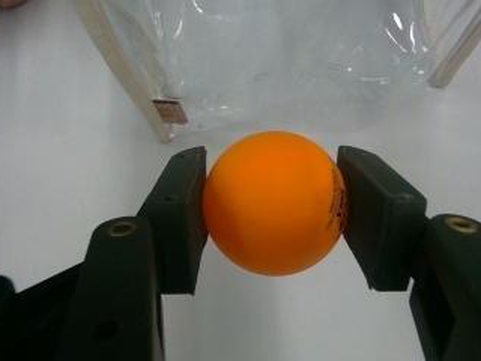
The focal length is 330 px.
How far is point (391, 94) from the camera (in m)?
0.26
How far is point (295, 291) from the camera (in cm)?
23.3
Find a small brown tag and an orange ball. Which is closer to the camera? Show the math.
Small brown tag: pixel (169, 107), depth ≈ 21.6 cm
Orange ball: pixel (274, 193), depth ≈ 8.7 cm
Comparison: 8.7 < 21.6
Closer to the camera: orange ball
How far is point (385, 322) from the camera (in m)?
0.22
